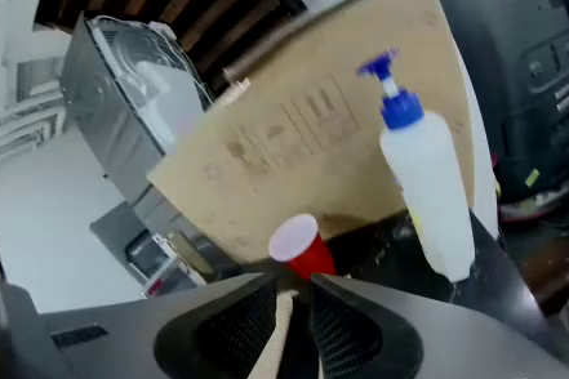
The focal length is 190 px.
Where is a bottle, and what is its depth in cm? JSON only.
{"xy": [417, 139], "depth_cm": 11.8}
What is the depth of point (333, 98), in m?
0.19
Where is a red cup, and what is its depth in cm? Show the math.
Location: (296, 245)
Opposite edges: (278, 261), (323, 241)
Size in the image = √((323 − 278)² + (261 − 241)²) = 49 px
Physical size ≈ 5.8 cm
Depth = focal length × physical size ÷ size in the image = 190 × 5.8 ÷ 49 = 22.5 cm
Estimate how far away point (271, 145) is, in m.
0.23
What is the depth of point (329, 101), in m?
0.19
